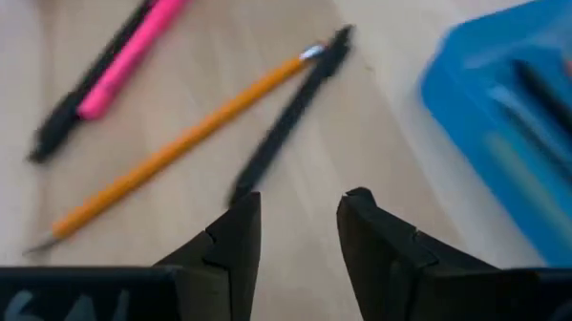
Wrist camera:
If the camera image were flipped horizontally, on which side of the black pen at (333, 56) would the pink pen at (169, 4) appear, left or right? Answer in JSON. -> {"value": "right"}
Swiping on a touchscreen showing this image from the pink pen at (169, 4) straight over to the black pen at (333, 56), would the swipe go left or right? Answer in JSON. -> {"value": "right"}
